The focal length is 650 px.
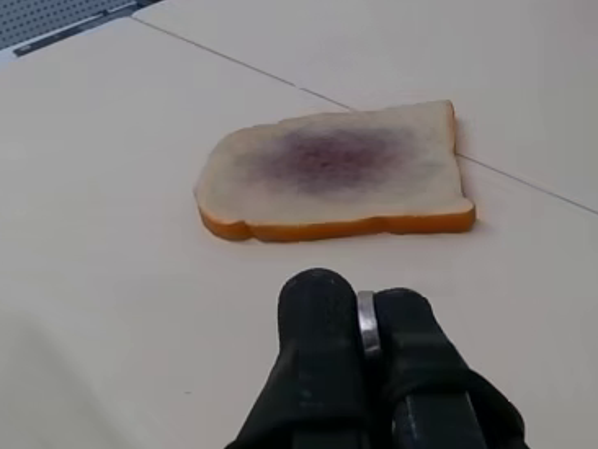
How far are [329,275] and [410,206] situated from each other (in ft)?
0.650

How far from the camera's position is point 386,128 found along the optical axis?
1.153 feet

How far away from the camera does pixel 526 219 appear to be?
288 millimetres

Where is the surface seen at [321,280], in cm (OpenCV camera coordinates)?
(0.3, 0.8, 9.7)

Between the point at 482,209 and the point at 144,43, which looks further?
the point at 144,43

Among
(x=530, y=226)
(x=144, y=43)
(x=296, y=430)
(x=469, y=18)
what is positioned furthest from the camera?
(x=144, y=43)

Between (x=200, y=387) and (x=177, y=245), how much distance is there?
0.314 ft

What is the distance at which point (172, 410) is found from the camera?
23.2cm

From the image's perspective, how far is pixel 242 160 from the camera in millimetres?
350

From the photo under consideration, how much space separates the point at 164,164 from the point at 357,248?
0.498 ft

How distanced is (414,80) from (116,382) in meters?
0.273

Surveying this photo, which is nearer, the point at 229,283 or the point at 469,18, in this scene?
the point at 229,283

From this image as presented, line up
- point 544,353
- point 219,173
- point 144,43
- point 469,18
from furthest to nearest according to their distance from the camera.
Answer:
point 144,43 → point 469,18 → point 219,173 → point 544,353

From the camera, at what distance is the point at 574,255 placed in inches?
10.37

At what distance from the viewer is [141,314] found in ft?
0.918

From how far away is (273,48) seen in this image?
1.679 feet

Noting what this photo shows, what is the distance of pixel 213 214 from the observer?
0.314 meters

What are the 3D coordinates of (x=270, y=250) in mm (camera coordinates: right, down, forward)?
(-13, 13, 301)

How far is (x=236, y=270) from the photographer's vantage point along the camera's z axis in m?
0.294

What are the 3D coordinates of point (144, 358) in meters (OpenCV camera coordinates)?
(-0.063, 0.054, 0.257)

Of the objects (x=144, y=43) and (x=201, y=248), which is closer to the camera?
(x=201, y=248)

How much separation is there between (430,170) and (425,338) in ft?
0.783
